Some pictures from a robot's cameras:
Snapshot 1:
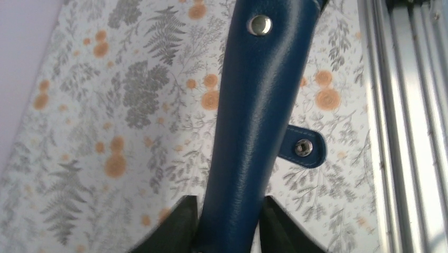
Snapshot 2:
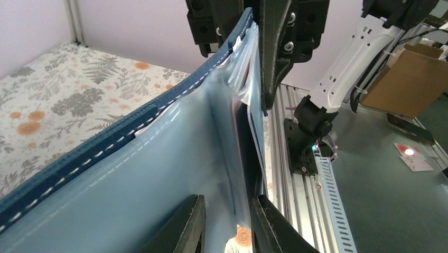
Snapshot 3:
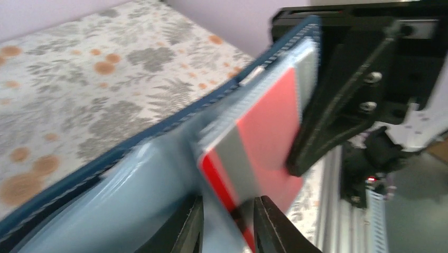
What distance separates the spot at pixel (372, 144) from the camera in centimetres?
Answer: 49.0
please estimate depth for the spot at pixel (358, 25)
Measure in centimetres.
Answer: 11.6
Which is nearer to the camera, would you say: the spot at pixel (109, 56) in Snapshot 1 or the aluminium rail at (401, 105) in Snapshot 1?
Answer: aluminium rail at (401, 105) in Snapshot 1
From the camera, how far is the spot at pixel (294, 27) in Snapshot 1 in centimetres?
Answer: 7.3
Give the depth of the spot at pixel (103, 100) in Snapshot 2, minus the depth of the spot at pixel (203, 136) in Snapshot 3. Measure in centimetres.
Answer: 52.1
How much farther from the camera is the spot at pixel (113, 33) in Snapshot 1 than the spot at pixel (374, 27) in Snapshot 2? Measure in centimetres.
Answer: 12.5
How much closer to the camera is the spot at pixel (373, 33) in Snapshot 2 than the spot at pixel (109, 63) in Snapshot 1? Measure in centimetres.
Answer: 10.0
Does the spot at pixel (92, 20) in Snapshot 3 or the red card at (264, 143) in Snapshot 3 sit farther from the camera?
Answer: spot at pixel (92, 20) in Snapshot 3
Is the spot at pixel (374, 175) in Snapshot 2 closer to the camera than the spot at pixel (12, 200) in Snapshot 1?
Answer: No.
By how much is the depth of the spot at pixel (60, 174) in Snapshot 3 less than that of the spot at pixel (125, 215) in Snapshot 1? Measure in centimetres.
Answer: 6.4
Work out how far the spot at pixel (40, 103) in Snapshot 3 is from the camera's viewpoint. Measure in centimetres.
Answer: 39.0
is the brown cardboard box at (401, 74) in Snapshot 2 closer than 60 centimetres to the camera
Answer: No.
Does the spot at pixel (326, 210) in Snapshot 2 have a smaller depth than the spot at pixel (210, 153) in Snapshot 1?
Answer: No.
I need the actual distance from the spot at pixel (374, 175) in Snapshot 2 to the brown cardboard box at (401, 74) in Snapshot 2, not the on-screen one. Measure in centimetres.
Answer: 40.6
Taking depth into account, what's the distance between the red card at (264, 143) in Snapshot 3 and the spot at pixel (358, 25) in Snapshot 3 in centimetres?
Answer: 8.3
